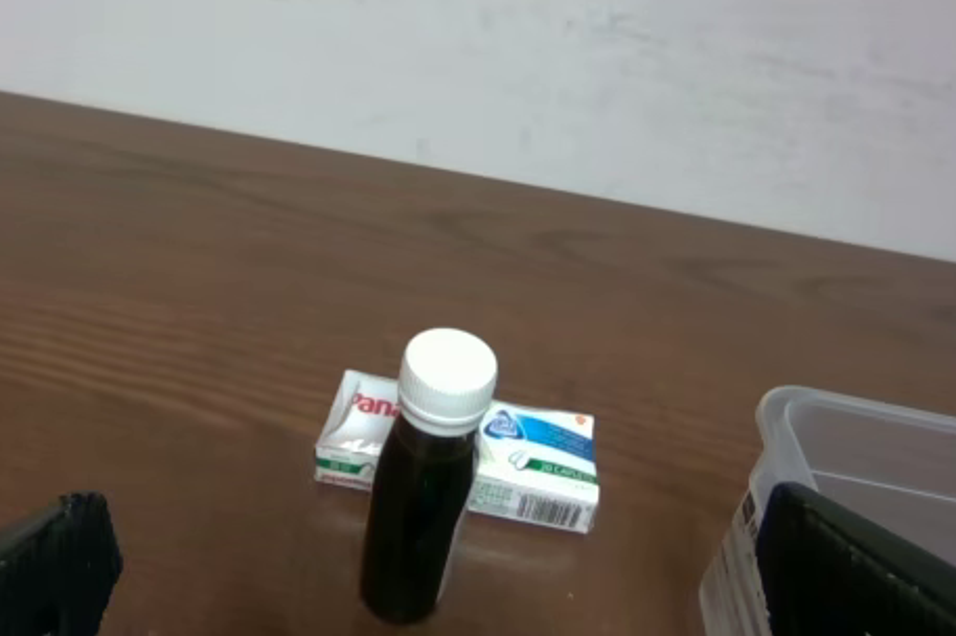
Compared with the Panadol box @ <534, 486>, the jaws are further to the left in the image.
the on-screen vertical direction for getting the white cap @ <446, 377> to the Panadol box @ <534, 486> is down
